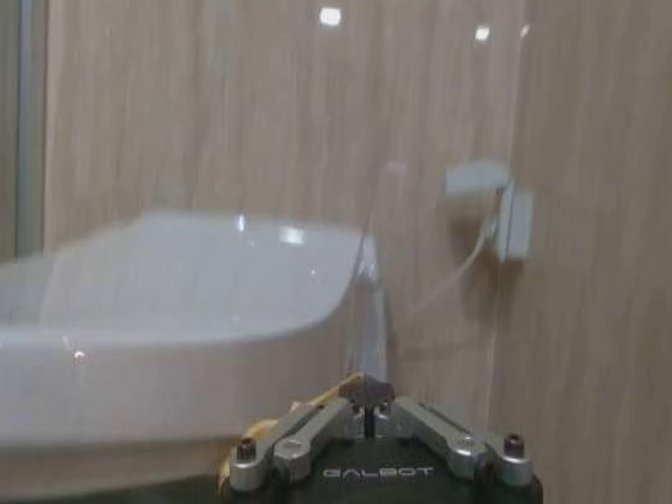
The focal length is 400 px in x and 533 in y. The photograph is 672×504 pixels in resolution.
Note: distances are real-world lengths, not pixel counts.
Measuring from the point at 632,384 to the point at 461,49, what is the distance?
642 mm

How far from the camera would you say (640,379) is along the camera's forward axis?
323 mm

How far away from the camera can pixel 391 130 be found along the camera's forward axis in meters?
0.850

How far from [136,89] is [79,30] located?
168 millimetres

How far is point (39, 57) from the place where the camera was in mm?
907

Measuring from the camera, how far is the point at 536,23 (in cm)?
73.0

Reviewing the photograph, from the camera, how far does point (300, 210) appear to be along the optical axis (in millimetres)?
853

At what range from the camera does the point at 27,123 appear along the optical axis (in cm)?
89.7

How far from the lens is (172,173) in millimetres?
867

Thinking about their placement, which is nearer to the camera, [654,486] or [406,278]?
[654,486]

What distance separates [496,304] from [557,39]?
382 mm

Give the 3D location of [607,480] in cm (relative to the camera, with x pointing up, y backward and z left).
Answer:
(-15.9, -34.9, -25.3)

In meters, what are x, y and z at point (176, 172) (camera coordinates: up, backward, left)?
(0.125, -0.867, 0.337)

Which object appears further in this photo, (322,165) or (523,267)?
(322,165)

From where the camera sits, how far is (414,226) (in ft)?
2.750

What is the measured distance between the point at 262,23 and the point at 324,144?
23.6 centimetres

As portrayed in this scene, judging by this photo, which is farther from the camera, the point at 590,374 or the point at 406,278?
the point at 406,278

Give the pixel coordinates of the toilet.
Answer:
[164, 305]
